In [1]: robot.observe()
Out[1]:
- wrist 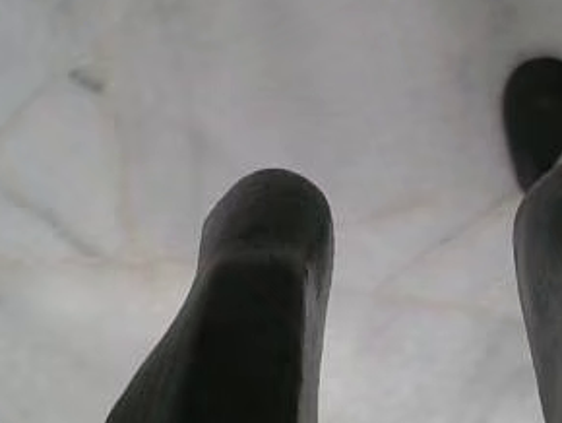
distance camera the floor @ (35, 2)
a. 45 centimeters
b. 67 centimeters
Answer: b. 67 centimeters
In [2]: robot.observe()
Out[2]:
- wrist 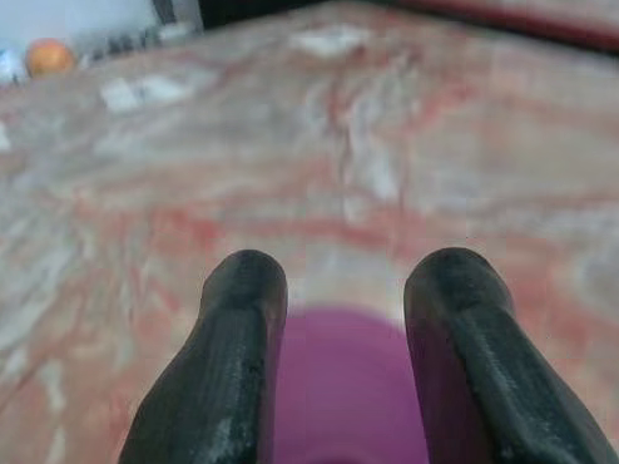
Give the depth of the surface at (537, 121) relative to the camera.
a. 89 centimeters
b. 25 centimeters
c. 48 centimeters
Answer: c. 48 centimeters
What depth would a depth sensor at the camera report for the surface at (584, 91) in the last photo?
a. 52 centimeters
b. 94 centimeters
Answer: a. 52 centimeters
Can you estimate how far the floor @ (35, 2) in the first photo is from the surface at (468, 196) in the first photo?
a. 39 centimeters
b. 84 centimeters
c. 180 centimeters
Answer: a. 39 centimeters
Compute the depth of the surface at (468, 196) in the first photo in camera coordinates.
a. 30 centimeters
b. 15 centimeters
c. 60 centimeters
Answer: c. 60 centimeters
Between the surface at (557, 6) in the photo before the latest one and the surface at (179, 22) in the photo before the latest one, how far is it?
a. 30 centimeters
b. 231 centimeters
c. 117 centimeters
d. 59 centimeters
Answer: a. 30 centimeters
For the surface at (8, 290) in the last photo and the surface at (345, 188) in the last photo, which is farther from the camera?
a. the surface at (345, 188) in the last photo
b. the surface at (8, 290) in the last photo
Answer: a. the surface at (345, 188) in the last photo
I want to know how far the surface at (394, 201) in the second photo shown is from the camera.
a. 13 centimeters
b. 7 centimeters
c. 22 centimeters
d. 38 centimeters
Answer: d. 38 centimeters
